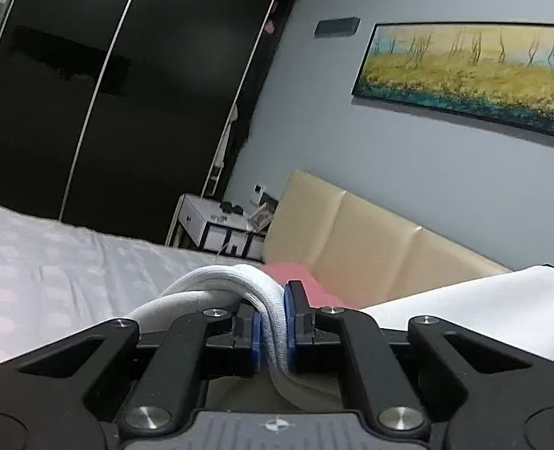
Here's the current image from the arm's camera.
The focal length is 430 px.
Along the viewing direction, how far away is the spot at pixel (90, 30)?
224.9 centimeters
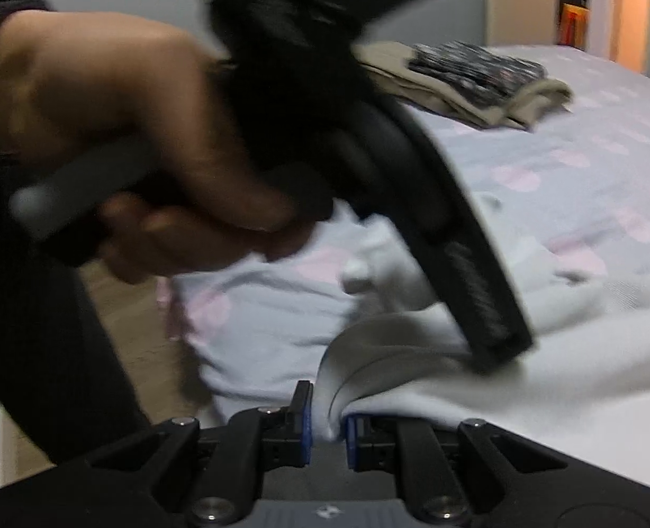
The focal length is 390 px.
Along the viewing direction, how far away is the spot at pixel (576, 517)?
4.5 centimeters
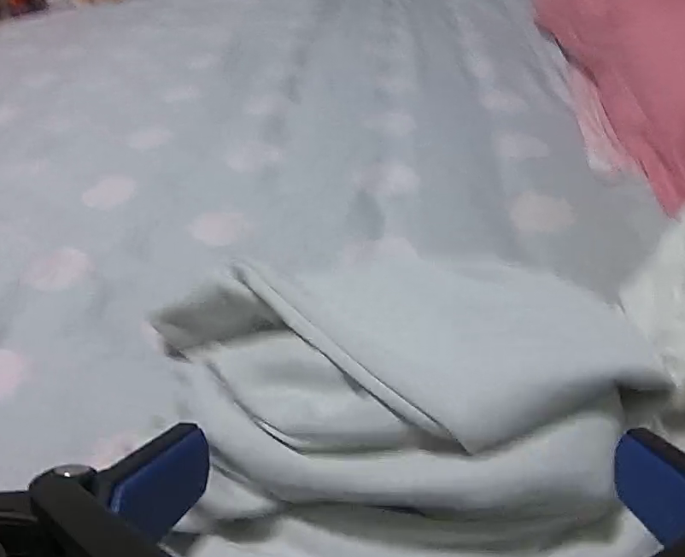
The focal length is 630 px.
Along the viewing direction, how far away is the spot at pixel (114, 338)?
52.7 centimeters
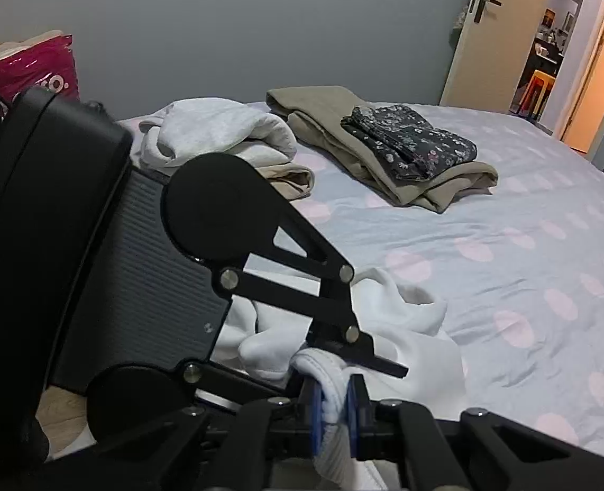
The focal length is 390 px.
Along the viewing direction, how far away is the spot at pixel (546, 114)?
321.1 centimeters
